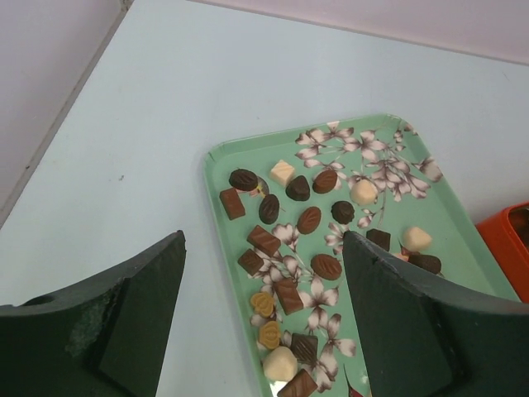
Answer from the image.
Which side of the flowery green tray at (378,149) would you tap to send it toward the middle of the picture, left or right?
Answer:
right
To drag the flowery green tray at (378,149) toward the centre of the photo, which way should it be pulled, left or right?
Answer:
left
